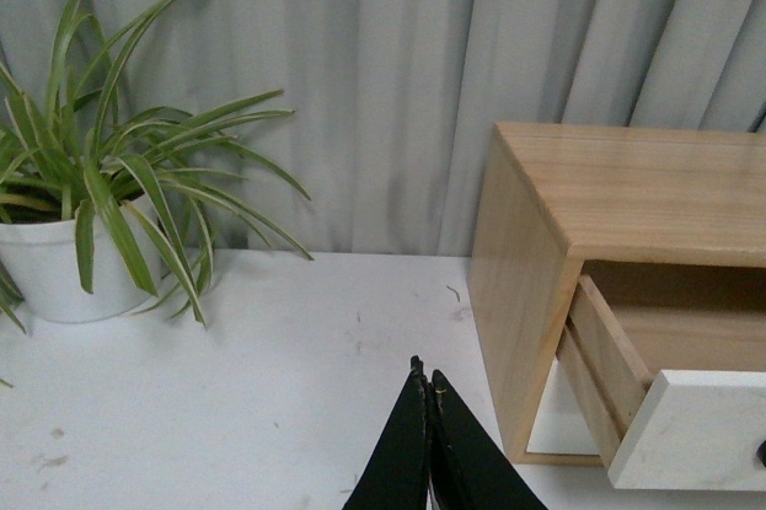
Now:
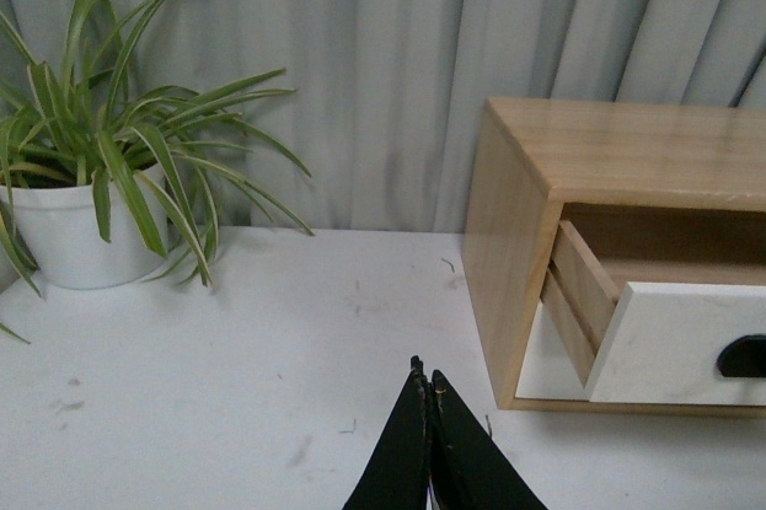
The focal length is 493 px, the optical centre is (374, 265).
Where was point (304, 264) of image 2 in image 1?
[302, 293]
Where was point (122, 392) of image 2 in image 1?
[108, 443]
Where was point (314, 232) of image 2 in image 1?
[313, 256]
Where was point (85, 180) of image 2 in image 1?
[70, 212]
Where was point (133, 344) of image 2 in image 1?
[122, 386]
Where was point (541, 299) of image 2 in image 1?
[557, 356]
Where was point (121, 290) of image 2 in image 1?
[110, 323]
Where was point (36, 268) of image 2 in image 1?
[21, 299]
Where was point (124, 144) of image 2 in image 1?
[111, 175]
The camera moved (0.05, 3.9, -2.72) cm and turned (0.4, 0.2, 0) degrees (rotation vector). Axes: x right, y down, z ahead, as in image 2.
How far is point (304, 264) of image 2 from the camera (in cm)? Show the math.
Match in image 1: (302, 293)
Lens distortion: small
Corrected for the turn = (302, 293) rotated by (-0.4, -0.2, 0) degrees = (300, 296)
Shift in y = 296 - 264 = 32 px
Pixels from centre = 296 - 265 = 31 px
Depth = (focal length * move down - pixels from centre * move ahead) / shift = (493 * 3.9 - 31 * (-2.72)) / 32 = (1922.7 - (-84.32)) / 32 = 2007.02 / 32 = 62.7 cm
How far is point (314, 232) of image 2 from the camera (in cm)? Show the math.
Match in image 1: (313, 256)
Lens distortion: small
Corrected for the turn = (313, 256) rotated by (-0.4, -0.2, 0) degrees = (311, 259)
Shift in y = 259 - 232 = 27 px
Pixels from centre = 259 - 265 = -6 px
Depth = (focal length * move down - pixels from centre * move ahead) / shift = (493 * 3.9 - (-6) * (-2.72)) / 27 = (1922.7 - 16.32) / 27 = 1906.38 / 27 = 70.6 cm
